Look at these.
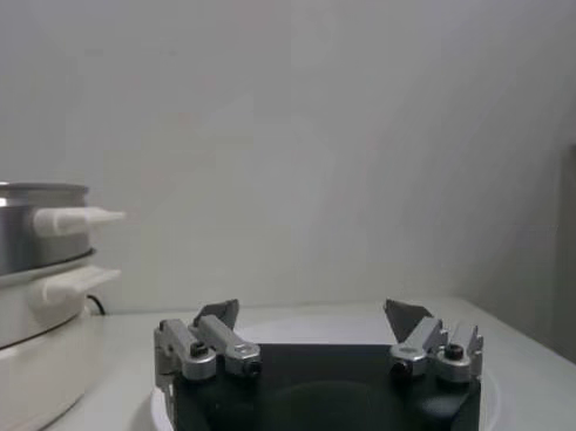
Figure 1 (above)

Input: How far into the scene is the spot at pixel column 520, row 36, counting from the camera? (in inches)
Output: approximately 27.7 inches
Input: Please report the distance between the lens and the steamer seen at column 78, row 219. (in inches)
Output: approximately 14.1 inches
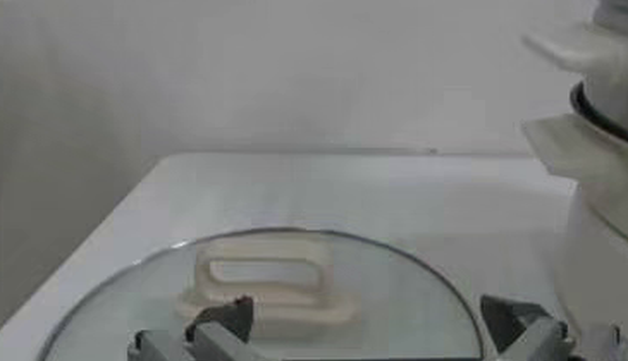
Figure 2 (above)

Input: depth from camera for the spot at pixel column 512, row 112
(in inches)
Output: approximately 25.7 inches
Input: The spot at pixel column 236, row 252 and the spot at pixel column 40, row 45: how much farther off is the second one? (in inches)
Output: approximately 12.7 inches
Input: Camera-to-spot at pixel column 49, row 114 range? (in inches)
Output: approximately 27.9 inches
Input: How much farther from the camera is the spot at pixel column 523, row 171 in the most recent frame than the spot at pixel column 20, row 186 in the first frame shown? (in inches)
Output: 11.8 inches
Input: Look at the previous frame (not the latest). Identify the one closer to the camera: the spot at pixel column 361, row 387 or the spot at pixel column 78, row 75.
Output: the spot at pixel column 361, row 387
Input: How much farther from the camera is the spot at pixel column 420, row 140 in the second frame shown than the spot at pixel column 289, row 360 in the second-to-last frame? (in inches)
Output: 20.6 inches
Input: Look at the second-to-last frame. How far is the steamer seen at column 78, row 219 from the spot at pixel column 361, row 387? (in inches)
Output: approximately 12.5 inches
